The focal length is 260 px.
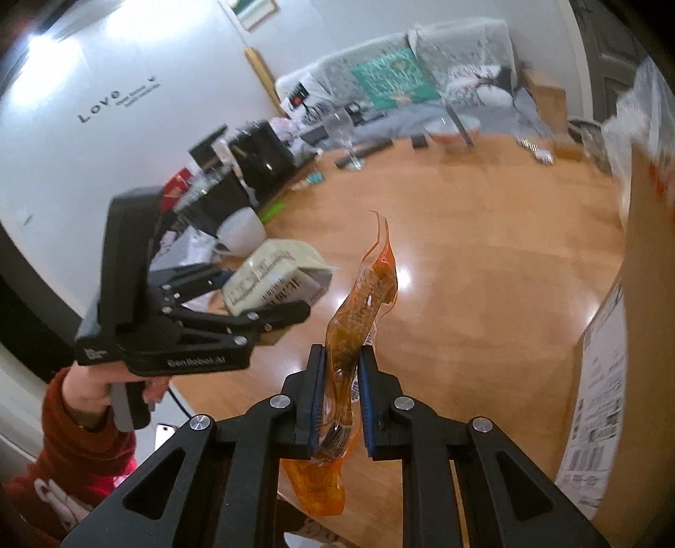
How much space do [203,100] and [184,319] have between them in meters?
2.048

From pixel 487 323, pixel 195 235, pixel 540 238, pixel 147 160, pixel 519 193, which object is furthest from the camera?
pixel 147 160

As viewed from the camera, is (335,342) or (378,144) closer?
(335,342)

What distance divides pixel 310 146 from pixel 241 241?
108.2cm

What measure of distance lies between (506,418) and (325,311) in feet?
0.728

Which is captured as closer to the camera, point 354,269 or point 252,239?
point 354,269

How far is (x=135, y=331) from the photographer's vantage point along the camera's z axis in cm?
11.9

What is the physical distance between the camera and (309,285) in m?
0.202

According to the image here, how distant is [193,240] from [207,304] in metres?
0.203

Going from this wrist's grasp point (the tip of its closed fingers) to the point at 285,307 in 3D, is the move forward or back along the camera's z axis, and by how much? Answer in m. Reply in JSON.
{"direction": "forward", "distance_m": 0.063}

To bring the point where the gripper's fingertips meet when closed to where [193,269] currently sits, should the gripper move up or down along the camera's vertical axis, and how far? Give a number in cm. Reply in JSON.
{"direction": "up", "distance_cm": 5.3}

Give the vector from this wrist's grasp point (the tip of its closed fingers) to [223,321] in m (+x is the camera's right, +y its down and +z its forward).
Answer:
(-0.073, -0.014, 0.026)

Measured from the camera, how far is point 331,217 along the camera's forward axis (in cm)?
43.4

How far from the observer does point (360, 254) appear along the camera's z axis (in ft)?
1.123

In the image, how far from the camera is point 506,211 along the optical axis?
28.5 centimetres

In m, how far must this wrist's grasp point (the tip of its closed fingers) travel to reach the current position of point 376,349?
0.122

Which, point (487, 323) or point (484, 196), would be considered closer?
point (487, 323)

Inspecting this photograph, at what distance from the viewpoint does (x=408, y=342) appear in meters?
0.235

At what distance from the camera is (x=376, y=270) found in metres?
0.159

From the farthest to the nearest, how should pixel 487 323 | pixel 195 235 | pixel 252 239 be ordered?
pixel 195 235
pixel 252 239
pixel 487 323

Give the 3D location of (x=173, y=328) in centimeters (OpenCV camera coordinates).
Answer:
(-9.9, 2.5, 13.4)

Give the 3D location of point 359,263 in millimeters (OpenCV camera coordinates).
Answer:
(29, -31, 332)

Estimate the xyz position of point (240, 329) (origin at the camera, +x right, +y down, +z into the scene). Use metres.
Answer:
(-0.062, 0.027, 0.159)

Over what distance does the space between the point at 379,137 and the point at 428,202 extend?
0.828 metres

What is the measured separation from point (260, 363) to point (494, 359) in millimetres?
248

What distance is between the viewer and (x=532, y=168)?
31.7 centimetres

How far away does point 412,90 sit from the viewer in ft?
3.605
